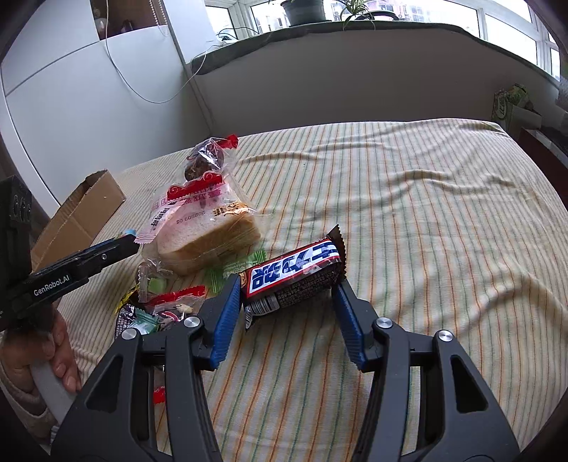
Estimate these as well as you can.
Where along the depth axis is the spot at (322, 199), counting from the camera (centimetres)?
18.5 cm
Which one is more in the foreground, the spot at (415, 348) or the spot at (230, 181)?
the spot at (415, 348)
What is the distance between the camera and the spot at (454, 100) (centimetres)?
46.2 cm
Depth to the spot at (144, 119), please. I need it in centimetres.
48.5 cm
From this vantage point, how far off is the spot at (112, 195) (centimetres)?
27.4 cm
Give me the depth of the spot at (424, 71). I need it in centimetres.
43.5 cm
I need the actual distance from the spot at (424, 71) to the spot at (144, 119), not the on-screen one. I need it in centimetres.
84.6 cm
